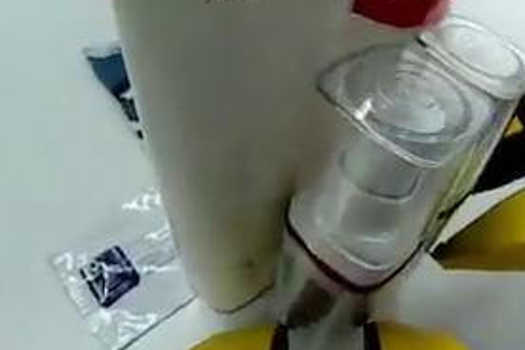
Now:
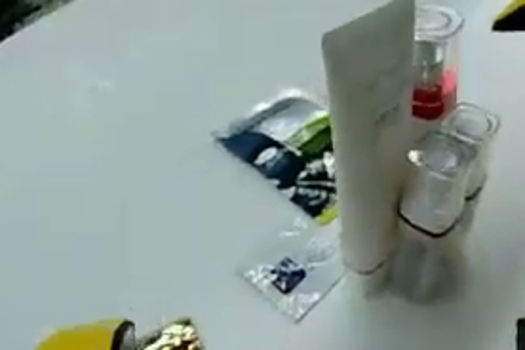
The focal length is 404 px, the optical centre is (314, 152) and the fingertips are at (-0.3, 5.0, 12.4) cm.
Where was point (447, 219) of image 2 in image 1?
[385, 259]
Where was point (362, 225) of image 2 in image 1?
[205, 229]
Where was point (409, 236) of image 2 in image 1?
[303, 271]
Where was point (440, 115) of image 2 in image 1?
[413, 27]
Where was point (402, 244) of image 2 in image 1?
[288, 279]
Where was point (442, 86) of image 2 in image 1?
out of view
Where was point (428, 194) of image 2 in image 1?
[351, 197]
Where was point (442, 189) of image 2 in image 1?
[387, 189]
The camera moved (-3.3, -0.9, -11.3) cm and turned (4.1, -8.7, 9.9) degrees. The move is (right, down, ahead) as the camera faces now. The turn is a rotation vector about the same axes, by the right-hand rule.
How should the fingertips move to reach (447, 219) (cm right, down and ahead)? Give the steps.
Same point in image 1: (385, 259)
Lens distortion: small
Without the rotation = (385, 259) rotated by (-4.1, 8.7, -9.9) degrees = (474, 276)
Parallax in y = 276 − 219 = 57 px
Pixels from centre = 276 − 152 = 124 px
Depth = (focal length × move down − pixels from centre × move ahead) ÷ parallax = (404 × (-0.9) − 124 × (-11.3)) ÷ 57 = (-363.6 − (-1401.2)) ÷ 57 = 1037.6 ÷ 57 = 18.2 cm
Right of the camera ≈ 6.3 cm
Down from the camera ≈ 3.2 cm
From the fingertips = (right, down, depth) − fingertips = (6.3, 3.2, 18.2) − (-0.3, 5.0, 12.4) = (6.6, -1.8, 5.8) cm
Would closing now pinch that exact spot? no
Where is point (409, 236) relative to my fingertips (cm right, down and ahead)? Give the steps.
Same point in image 1: (303, 271)
Lens distortion: small
Without the rotation = (303, 271) rotated by (-4.1, 8.7, -9.9) degrees = (389, 299)
Parallax in y = 299 − 236 = 63 px
Pixels from centre = 299 − 152 = 147 px
Depth = (focal length × move down − pixels from centre × move ahead) ÷ parallax = (404 × (-0.9) − 147 × (-11.3)) ÷ 63 = (-363.6 − (-1661.1)) ÷ 63 = 1297.5 ÷ 63 = 20.6 cm
Right of the camera ≈ 5.1 cm
Down from the camera ≈ 4.4 cm
From the fingertips = (right, down, depth) − fingertips = (5.1, 4.4, 20.6) − (-0.3, 5.0, 12.4) = (5.4, -0.6, 8.2) cm
Would closing now pinch that exact spot? no
